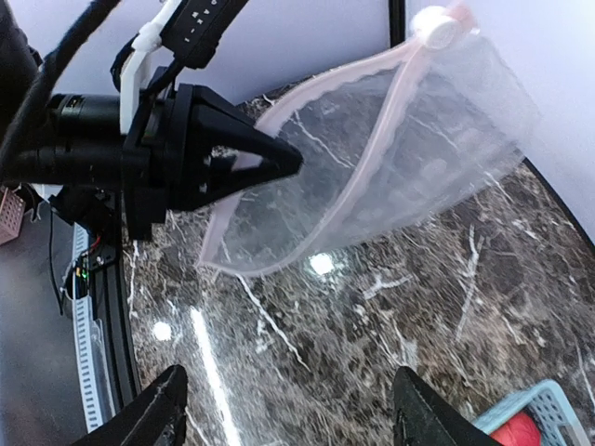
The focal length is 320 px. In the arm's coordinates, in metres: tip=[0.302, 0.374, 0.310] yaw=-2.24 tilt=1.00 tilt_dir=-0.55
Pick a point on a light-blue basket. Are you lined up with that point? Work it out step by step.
Light-blue basket: at (540, 406)
Spot straight below the gripper: (335, 393)
Offset right in the picture ≈ 0.231 m
Offset up in the picture ≈ -0.054 m
Picture right, in the arm's axes = (cos(yaw), sin(yaw)) = (cos(-2.24), sin(-2.24)) = (-0.620, -0.784)
Picture up, in the arm's axes = (-sin(yaw), cos(yaw)) = (0.784, -0.620)
Move = offset right × picture right + offset up × picture up = 0.231 × (-0.620, -0.784) + (-0.054) × (0.784, -0.620) = (-0.186, -0.148) m
New position = tip + move = (0.302, 0.374) + (-0.186, -0.148) = (0.116, 0.226) m
Distance to move = √((-0.186)² + (-0.148)²) = 0.238 m
Lined up (within 0.02 m)? 0.238 ≥ 0.02, so no
